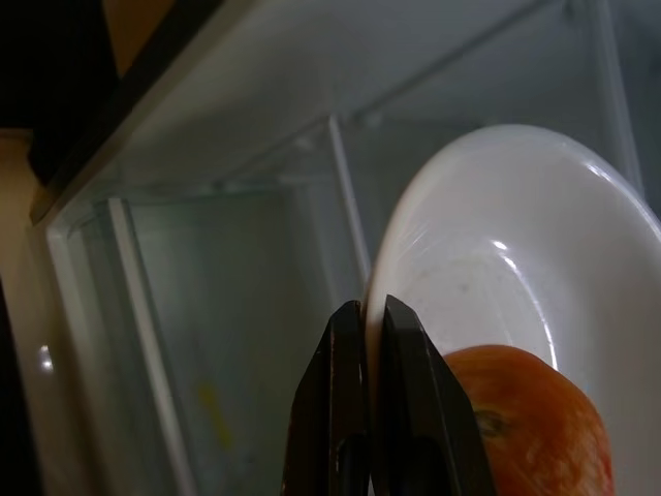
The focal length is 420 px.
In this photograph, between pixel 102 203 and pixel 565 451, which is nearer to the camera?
pixel 565 451

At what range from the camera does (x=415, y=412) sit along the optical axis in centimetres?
6.9

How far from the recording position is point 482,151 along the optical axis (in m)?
0.129

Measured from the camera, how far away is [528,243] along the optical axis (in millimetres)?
164

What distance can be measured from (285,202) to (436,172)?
53.1cm

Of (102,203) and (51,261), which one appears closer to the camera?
(102,203)

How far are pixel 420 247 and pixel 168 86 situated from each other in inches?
6.95

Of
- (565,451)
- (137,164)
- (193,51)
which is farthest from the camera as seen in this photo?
(137,164)

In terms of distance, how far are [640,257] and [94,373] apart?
595 millimetres

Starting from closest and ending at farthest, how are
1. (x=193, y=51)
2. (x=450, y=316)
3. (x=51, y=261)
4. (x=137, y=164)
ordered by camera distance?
(x=450, y=316) < (x=193, y=51) < (x=137, y=164) < (x=51, y=261)

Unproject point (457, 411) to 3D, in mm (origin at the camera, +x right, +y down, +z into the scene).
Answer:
(21, 28, 70)

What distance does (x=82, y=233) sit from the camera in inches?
20.72

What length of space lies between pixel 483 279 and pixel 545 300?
0.115ft

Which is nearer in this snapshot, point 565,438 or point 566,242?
point 565,438

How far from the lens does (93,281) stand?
1.726ft

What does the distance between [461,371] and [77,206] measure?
470 millimetres

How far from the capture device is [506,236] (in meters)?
0.160

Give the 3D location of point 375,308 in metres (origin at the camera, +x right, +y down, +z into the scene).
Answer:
(0.010, 0.014, 0.092)

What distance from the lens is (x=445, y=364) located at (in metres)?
0.079

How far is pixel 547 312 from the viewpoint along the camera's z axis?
6.70 inches

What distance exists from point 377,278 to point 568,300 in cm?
11.8

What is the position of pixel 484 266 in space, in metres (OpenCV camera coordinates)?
(0.058, 0.009, 0.158)

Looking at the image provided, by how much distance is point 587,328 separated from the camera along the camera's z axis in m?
0.172
